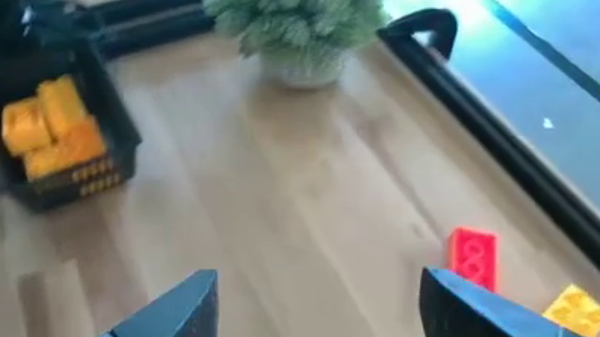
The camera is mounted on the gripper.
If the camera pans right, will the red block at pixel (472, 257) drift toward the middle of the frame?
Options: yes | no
yes
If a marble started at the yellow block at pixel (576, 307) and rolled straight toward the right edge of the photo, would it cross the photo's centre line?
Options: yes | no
no
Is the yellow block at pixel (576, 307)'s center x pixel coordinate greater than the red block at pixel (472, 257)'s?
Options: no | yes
yes
